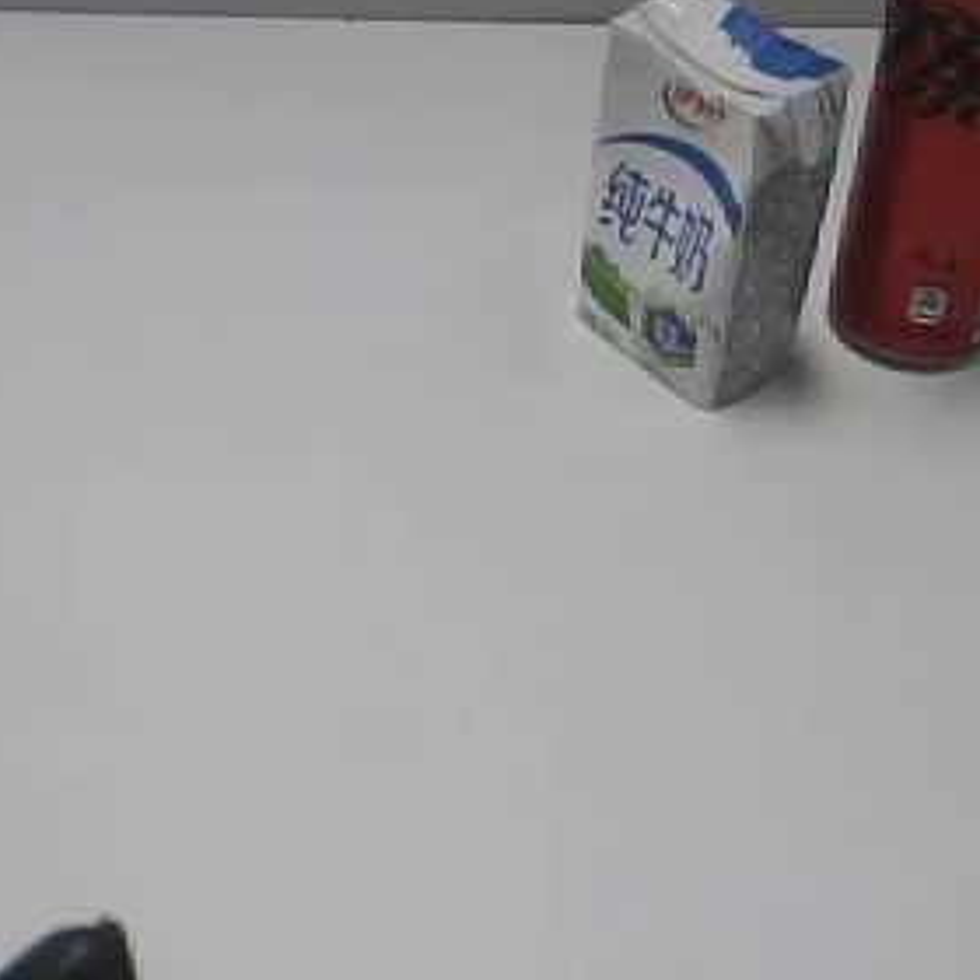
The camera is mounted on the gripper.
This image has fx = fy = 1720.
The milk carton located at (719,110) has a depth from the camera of 0.448 metres.
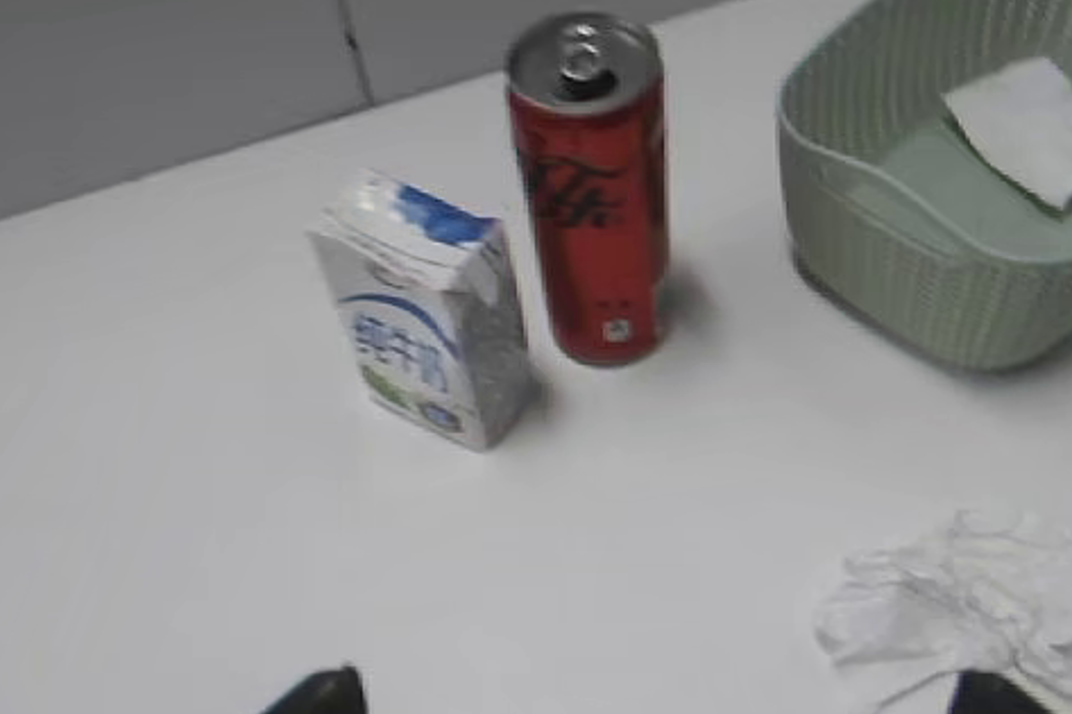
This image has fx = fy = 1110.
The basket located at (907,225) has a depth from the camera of 0.401 metres.
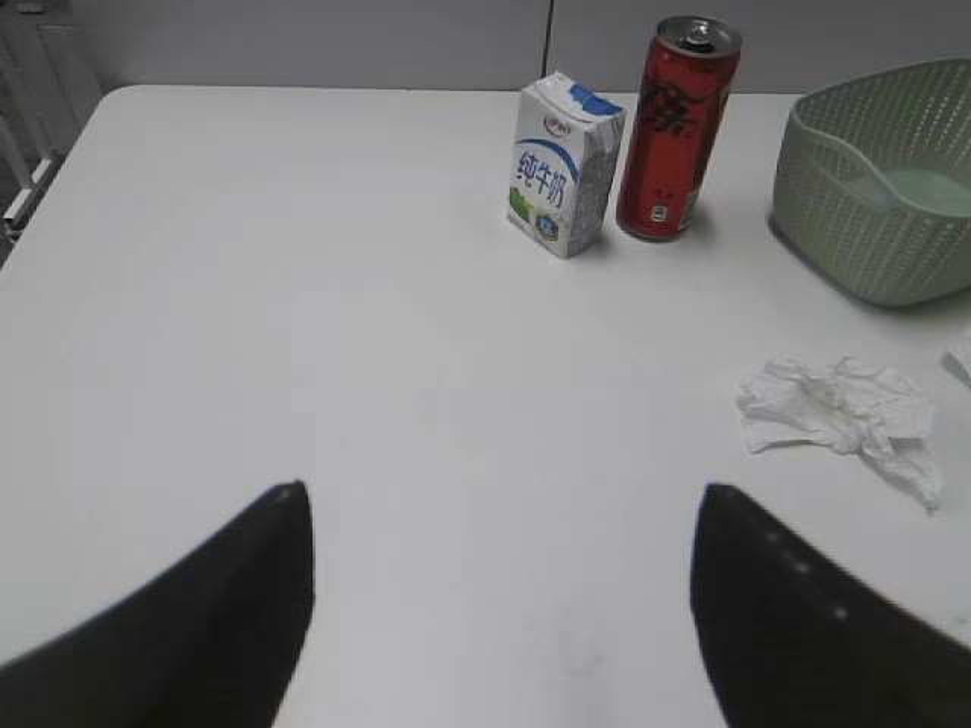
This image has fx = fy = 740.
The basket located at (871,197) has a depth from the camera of 0.449 metres.
